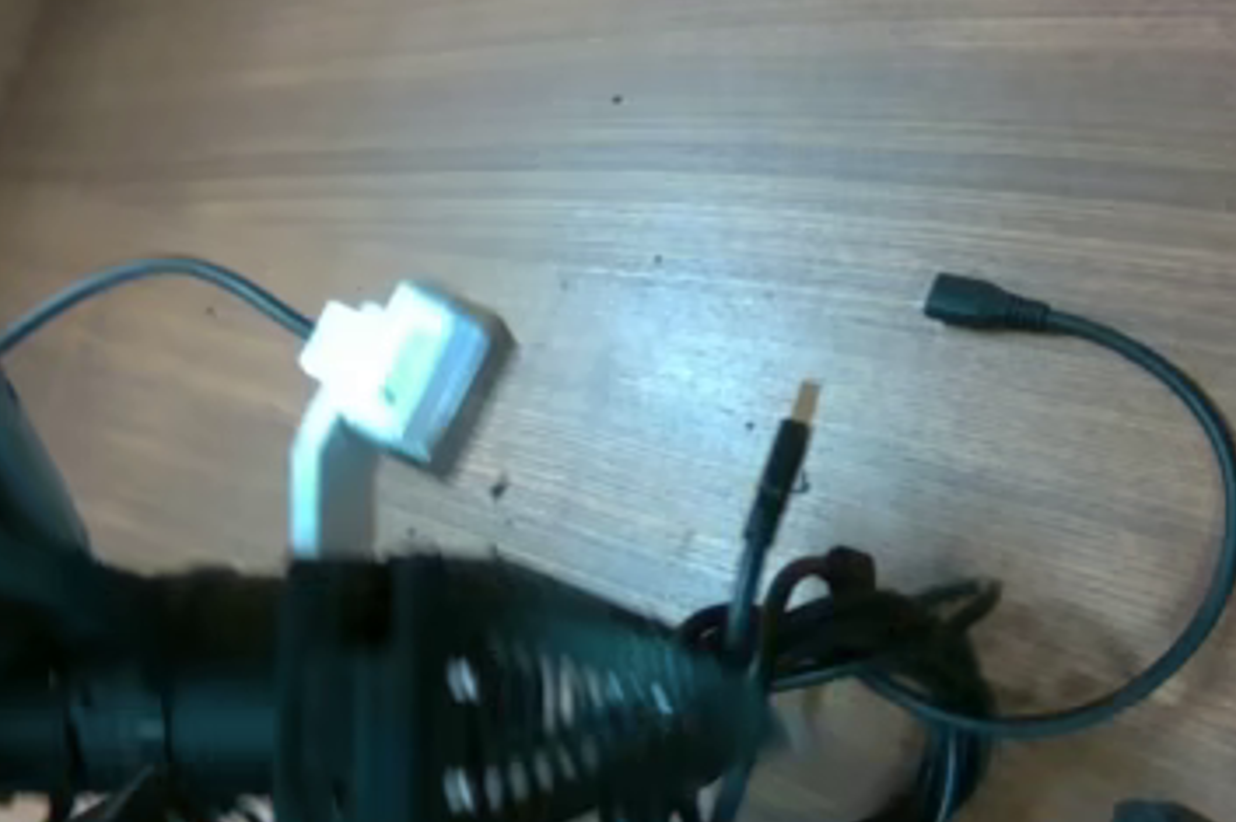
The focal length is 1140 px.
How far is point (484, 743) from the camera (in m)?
0.221
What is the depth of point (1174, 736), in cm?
30.9
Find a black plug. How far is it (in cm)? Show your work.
Position in the image: (964, 302)
Endpoints: (930, 295), (1047, 318)
Size in the image = √((1047 − 930)² + (318 − 295)²) = 119 px
True size ≈ 3.8 cm
Depth = focal length × true size ÷ size in the image = 1140 × 3.8 ÷ 119 = 36.4 cm
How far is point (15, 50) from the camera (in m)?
0.864
